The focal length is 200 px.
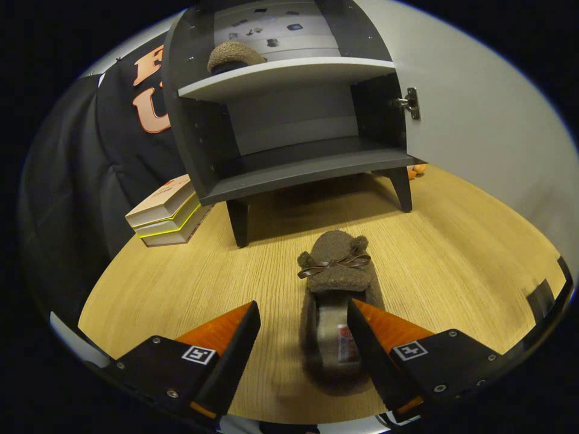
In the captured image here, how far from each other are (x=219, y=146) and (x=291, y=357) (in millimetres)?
381

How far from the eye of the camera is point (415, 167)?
39.8 centimetres

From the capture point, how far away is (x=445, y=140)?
16.3cm

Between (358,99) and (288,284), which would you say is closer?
(288,284)

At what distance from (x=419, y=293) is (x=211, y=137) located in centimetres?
40.1

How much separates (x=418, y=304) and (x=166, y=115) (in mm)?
887

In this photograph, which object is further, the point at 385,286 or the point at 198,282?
the point at 198,282

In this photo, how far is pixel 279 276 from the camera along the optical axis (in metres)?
0.246

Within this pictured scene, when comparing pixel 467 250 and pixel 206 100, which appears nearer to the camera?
pixel 467 250

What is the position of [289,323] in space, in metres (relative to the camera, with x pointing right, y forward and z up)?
(-0.001, 0.184, -0.132)

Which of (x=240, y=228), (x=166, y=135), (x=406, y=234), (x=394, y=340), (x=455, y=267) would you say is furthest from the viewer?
(x=166, y=135)

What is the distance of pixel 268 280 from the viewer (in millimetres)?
243

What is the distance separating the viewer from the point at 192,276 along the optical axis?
10.86 inches

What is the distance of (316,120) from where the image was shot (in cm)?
42.6

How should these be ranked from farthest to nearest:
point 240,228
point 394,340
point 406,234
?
point 240,228 → point 406,234 → point 394,340

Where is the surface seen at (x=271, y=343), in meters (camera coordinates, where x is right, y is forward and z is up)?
(-0.022, 0.166, -0.152)

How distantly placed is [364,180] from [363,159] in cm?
17.6

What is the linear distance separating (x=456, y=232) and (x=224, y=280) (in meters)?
0.368

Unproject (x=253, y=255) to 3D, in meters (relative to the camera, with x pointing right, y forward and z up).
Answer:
(-0.055, 0.289, -0.067)

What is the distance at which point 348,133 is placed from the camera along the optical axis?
0.444 meters

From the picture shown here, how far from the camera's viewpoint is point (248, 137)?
0.440 m

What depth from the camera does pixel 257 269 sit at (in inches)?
10.43

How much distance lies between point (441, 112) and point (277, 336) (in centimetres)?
34.8
